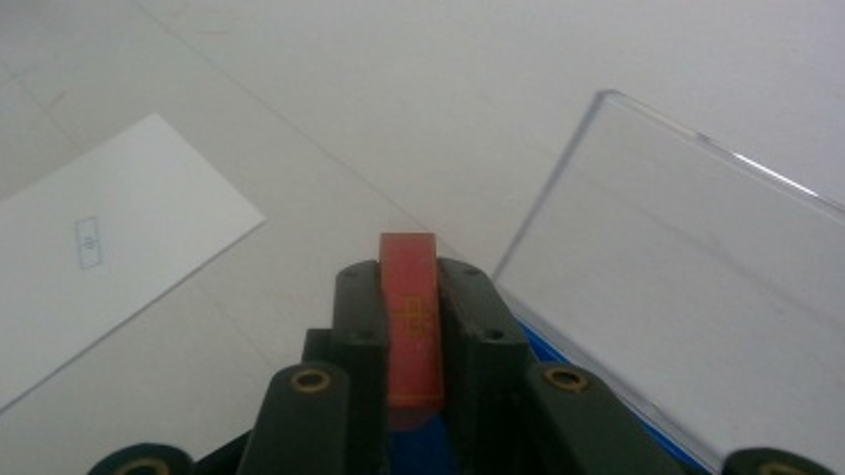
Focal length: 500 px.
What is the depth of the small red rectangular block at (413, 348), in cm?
10.2
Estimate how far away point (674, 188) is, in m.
0.230
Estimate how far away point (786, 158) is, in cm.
24.1
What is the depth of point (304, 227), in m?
0.231
